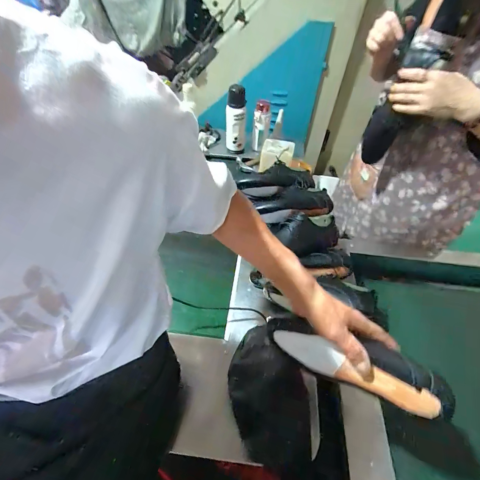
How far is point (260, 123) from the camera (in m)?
1.04
